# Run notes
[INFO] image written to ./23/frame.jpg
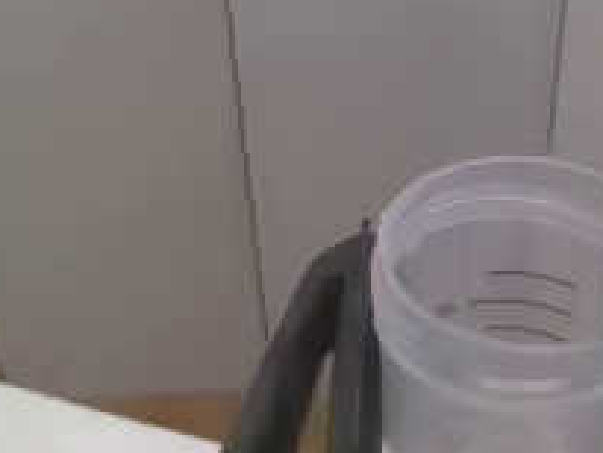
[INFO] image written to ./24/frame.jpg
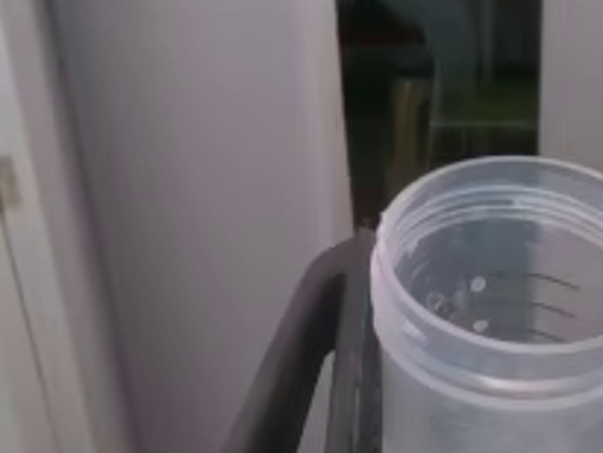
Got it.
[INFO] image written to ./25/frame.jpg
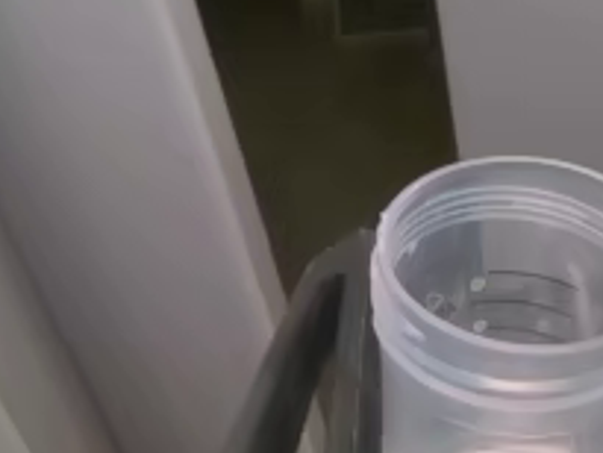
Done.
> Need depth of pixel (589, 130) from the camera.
Close to 1.280 m.
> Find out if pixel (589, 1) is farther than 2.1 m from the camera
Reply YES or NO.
NO
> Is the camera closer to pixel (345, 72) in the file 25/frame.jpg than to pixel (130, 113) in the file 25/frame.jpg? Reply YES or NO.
NO
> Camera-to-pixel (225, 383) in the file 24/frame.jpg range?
The camera is 1.064 m from pixel (225, 383) in the file 24/frame.jpg.
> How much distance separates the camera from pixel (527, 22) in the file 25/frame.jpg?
1.202 m, roughly.
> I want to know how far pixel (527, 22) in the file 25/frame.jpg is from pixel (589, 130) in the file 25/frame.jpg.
I get 0.183 m.
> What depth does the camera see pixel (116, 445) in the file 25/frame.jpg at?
I'd say 1.208 m.
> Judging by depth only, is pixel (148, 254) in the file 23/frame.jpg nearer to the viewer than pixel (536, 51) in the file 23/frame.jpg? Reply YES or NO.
NO
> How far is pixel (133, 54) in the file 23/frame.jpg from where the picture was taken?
Approximately 1.205 m.
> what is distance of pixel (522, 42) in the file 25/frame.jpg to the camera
Somewhere near 1.218 m.
